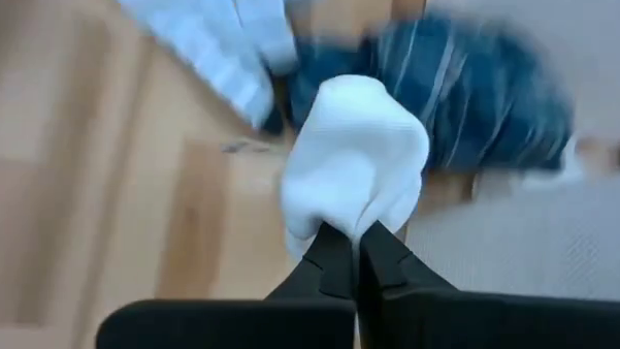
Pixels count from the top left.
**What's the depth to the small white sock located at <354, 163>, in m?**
0.100 metres

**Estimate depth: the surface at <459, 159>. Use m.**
0.277 metres

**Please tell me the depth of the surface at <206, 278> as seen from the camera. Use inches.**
9.7 inches

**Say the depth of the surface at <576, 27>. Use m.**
0.264 metres

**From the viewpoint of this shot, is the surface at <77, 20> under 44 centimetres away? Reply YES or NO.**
YES

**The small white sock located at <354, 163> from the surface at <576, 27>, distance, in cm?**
28.0 centimetres

